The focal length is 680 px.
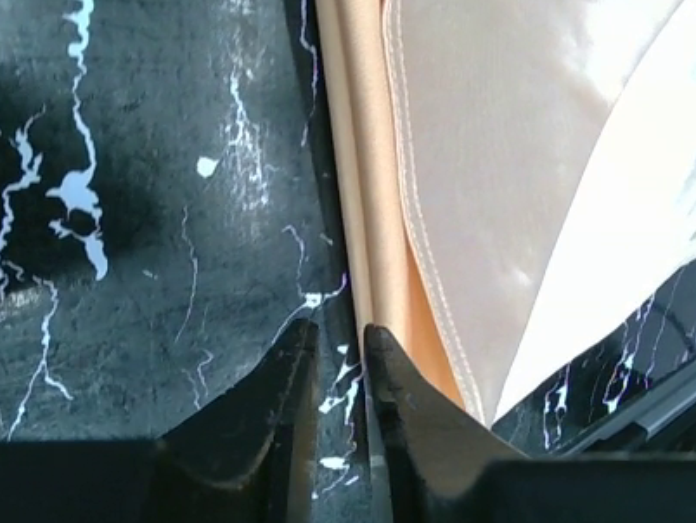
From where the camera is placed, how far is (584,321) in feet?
1.037

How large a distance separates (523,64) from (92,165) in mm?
140

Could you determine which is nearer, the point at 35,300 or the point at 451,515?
the point at 451,515

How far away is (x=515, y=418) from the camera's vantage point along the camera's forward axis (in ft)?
1.039

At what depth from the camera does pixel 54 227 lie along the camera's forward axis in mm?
145

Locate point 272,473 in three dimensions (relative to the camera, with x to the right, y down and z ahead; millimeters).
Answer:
(-8, 22, 72)

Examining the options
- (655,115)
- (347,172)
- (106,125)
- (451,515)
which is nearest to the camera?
(451,515)

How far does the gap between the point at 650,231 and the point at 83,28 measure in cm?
27.8

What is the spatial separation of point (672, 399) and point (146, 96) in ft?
1.409

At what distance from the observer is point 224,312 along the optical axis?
18.3 centimetres

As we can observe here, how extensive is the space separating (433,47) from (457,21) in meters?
0.011

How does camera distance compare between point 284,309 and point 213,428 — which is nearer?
point 213,428

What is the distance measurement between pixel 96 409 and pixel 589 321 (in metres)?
0.234

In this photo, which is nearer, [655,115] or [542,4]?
[542,4]

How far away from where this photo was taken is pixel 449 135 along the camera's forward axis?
20.7 cm

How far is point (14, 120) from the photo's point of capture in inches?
5.17

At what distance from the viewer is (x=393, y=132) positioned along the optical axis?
0.176m

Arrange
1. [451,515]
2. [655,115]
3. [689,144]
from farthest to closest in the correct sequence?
[689,144], [655,115], [451,515]

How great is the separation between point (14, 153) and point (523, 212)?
174 millimetres

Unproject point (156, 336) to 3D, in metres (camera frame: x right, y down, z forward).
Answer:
(-0.049, 0.019, 0.172)

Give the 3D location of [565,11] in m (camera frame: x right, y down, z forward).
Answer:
(0.071, -0.082, 0.219)

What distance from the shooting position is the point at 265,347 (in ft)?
0.649

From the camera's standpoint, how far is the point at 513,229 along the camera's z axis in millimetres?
248
